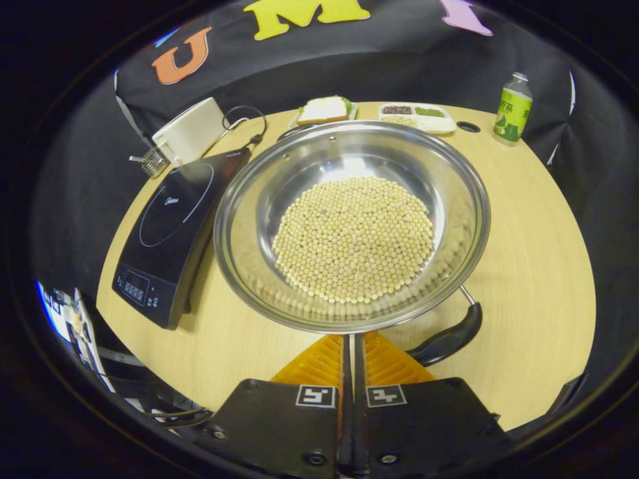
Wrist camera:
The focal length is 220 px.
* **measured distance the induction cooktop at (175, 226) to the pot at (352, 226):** 275 mm
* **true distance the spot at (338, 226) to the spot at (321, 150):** 109 mm
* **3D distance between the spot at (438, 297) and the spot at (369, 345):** 55 mm
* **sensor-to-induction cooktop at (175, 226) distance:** 288 mm
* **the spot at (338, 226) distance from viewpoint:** 222 mm
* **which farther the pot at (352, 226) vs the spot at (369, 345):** The pot at (352, 226)
